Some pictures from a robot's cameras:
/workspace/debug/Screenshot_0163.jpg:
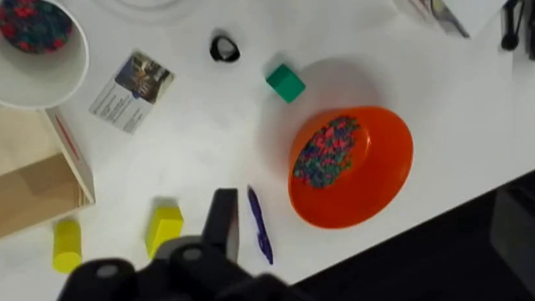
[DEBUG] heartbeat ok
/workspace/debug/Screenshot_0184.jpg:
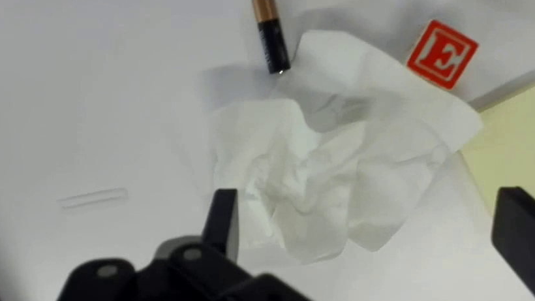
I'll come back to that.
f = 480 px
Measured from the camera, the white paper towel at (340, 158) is 305 millimeters away.
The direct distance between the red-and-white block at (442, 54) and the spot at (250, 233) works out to 172 millimeters.
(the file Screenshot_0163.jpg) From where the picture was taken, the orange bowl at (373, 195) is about 651 millimeters away.
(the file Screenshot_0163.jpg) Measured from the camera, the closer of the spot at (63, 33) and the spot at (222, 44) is the spot at (63, 33).
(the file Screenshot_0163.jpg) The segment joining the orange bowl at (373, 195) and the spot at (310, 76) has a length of 190 millimeters.
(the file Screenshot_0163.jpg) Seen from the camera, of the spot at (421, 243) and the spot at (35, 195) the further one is the spot at (421, 243).
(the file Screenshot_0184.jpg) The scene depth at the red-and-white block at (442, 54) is 264 millimeters.
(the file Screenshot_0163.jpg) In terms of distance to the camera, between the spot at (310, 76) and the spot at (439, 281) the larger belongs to the spot at (439, 281).
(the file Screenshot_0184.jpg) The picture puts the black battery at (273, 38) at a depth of 300 millimeters.
